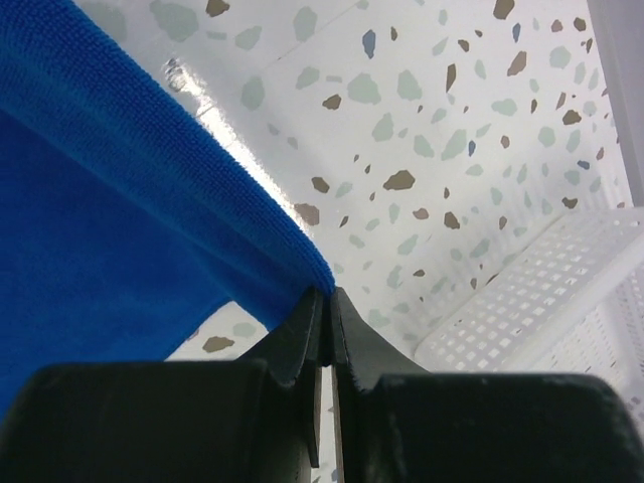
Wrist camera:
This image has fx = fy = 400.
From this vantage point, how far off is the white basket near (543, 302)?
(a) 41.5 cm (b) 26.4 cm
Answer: b
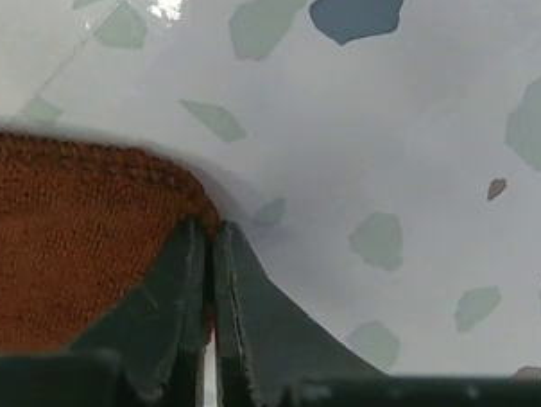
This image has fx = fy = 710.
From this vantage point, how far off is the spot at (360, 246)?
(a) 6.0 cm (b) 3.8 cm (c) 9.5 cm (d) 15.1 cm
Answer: d
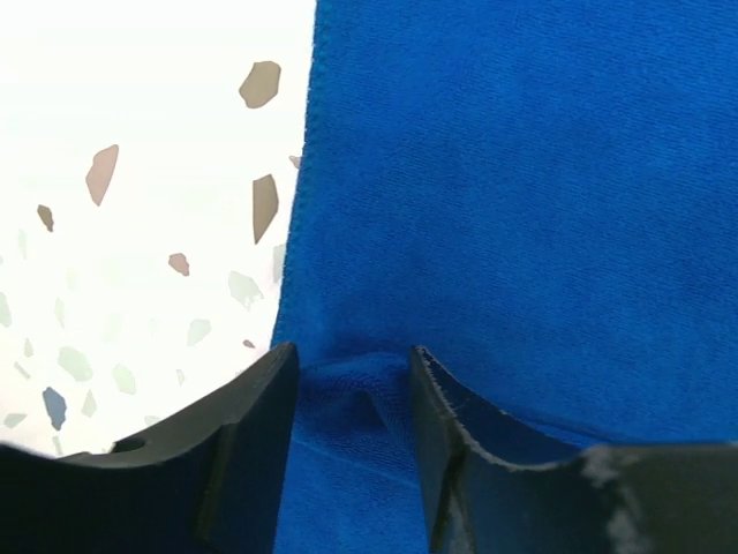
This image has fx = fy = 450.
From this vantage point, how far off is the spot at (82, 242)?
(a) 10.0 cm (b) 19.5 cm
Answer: b
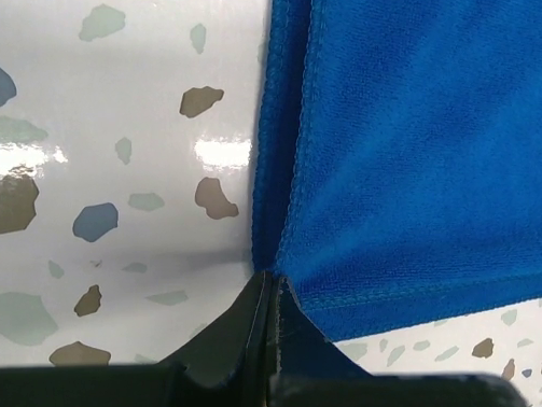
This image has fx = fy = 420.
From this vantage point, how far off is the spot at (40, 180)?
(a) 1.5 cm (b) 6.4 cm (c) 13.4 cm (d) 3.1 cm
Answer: c
